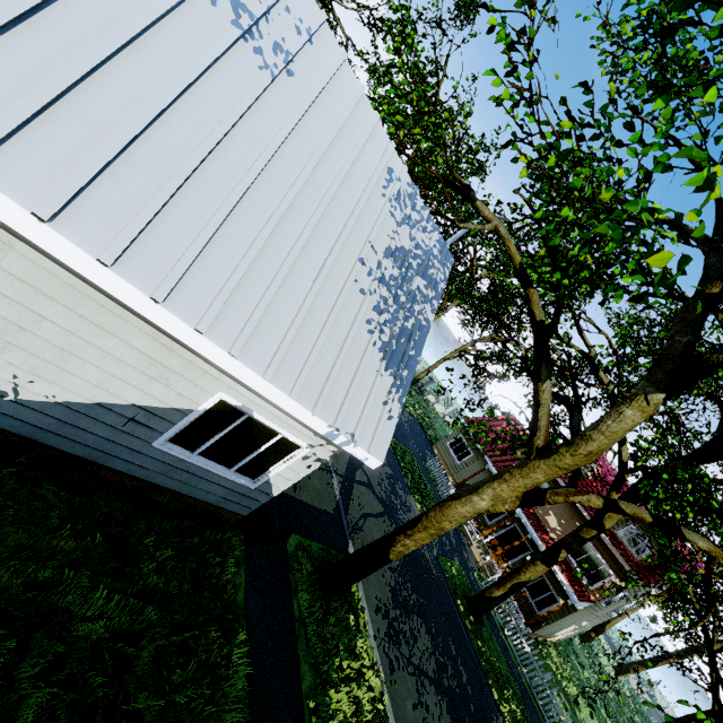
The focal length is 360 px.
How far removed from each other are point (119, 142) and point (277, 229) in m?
1.75

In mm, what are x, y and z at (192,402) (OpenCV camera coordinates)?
(-2316, 565, 4957)

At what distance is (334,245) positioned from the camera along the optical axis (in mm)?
5258

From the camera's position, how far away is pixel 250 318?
13.8 ft

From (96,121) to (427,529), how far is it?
25.1 ft

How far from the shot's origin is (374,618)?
9320 mm

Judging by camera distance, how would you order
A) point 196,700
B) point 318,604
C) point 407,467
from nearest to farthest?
1. point 196,700
2. point 318,604
3. point 407,467

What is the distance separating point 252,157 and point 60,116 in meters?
1.82

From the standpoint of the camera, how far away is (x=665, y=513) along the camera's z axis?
9.55 m

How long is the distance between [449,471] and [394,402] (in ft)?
74.7

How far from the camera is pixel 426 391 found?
42719 mm

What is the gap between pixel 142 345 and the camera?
4.24 meters

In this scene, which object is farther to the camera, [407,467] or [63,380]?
[407,467]

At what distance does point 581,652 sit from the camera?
29.1 metres

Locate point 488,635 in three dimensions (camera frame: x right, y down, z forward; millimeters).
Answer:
(5240, 11296, 14906)

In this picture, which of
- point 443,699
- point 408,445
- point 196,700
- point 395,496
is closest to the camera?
point 196,700

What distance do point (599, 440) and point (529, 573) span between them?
11205 mm

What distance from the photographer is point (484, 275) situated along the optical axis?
110ft

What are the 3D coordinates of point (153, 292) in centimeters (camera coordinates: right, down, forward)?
(-200, -67, 347)

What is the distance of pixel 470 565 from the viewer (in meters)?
18.5

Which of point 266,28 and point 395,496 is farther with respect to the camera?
point 395,496

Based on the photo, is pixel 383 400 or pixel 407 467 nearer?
pixel 383 400

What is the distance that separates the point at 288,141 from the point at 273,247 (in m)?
1.44
